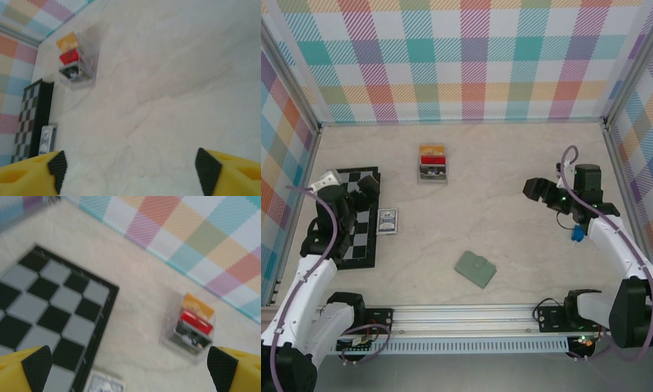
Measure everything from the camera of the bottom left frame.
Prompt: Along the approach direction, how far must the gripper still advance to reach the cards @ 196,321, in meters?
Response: ~0.23 m

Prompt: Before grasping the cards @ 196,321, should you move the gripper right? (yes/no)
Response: yes

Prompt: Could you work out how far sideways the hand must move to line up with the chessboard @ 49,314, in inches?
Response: left: 5 in

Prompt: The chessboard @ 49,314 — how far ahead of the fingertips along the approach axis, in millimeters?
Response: ~136 mm

